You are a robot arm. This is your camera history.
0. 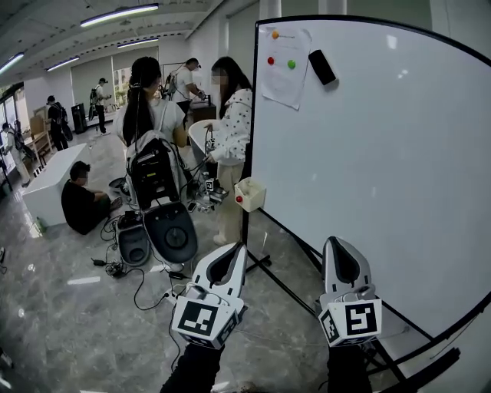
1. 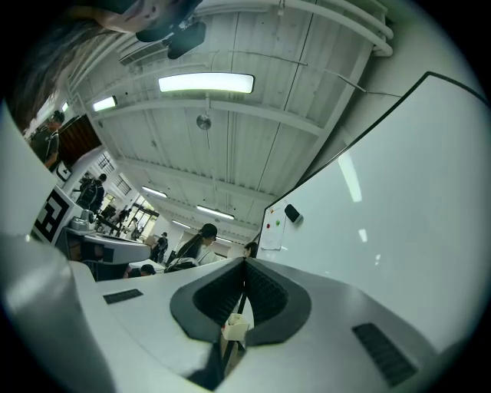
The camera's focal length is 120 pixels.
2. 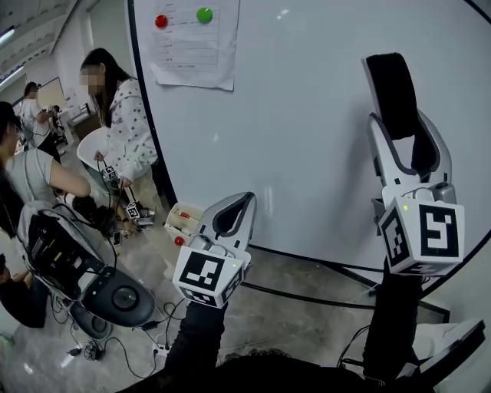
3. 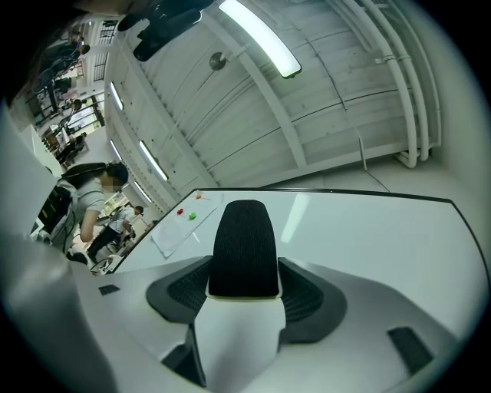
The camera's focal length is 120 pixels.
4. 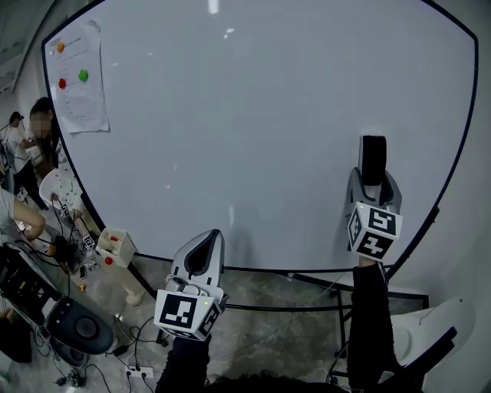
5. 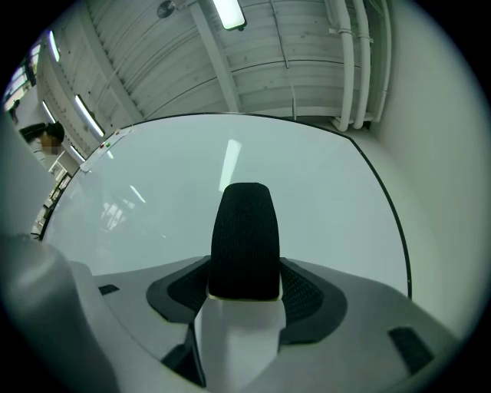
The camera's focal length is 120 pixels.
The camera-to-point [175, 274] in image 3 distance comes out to 0.06 m.
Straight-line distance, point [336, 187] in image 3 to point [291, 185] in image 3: 0.54 m.
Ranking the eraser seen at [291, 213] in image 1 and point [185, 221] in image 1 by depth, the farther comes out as point [185, 221] in image 1.
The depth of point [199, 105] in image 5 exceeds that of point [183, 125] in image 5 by 0.92 m.
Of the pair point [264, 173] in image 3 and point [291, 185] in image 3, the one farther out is point [264, 173] in image 3.
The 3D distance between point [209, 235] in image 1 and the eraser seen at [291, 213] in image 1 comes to 0.81 m.
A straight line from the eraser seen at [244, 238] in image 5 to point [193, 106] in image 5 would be 1.86 m long.
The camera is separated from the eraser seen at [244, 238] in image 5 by 0.10 m.
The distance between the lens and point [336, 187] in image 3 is 0.98 m.
